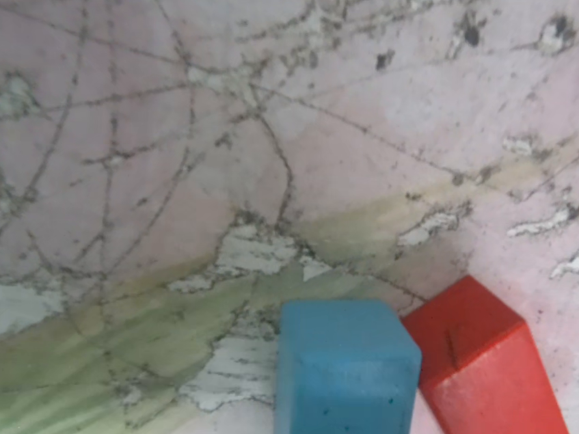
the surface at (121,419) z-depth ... 12 centimetres.
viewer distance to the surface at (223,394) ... 12 centimetres.
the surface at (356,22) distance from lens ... 11 centimetres.
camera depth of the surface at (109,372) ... 12 centimetres.
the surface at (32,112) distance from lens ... 11 centimetres.
